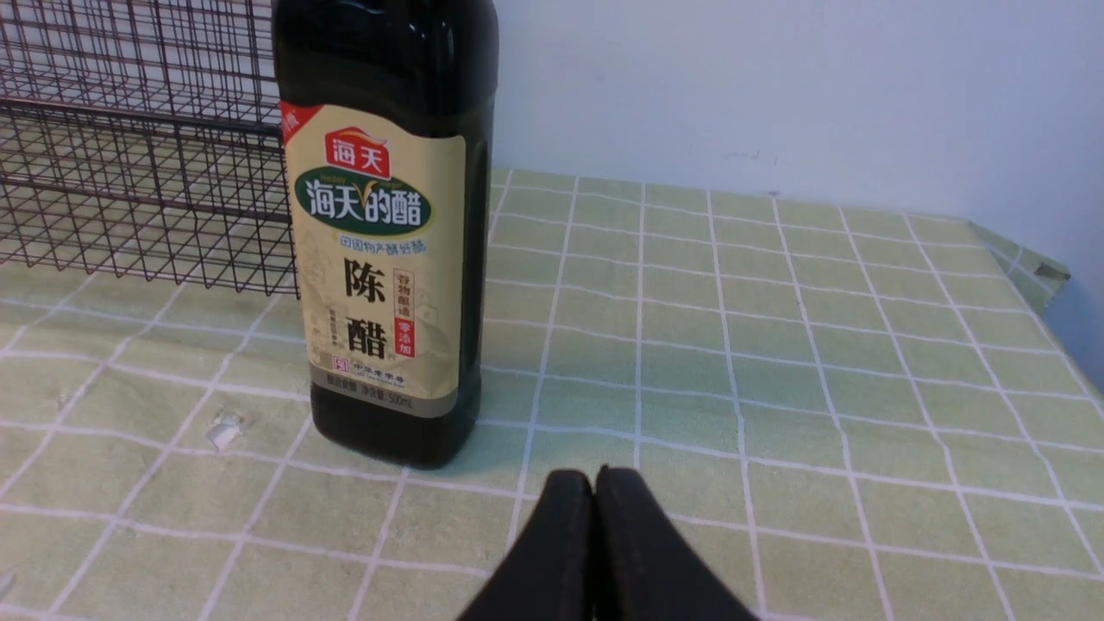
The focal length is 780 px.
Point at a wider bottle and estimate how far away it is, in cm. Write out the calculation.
Location: (384, 260)
Endpoints: (291, 233), (486, 233)
Size in the image = 486 - 291 = 195 px
Actual size ≈ 7.0 cm
Distance = focal length · actual size / size in the image = 780 · 7.0 / 195 = 28.0 cm
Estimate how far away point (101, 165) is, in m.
0.53
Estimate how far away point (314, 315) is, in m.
0.30
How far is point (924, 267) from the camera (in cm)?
52.9
